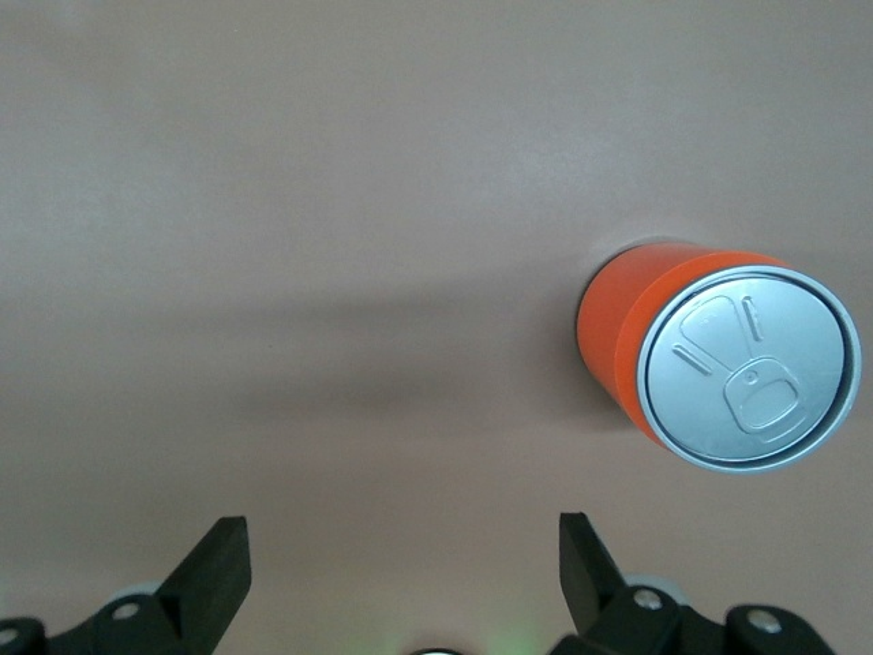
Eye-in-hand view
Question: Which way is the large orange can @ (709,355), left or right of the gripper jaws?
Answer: right

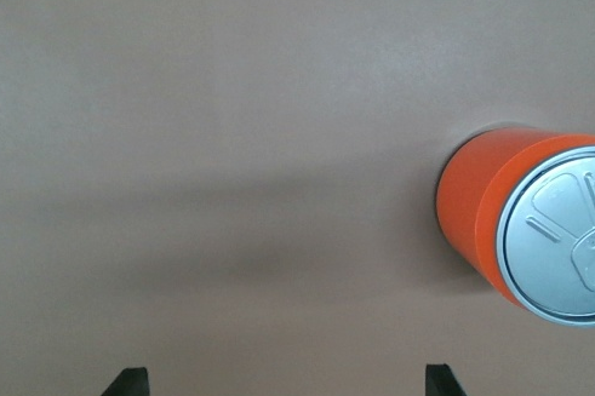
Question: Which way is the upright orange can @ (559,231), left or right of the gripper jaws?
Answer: right

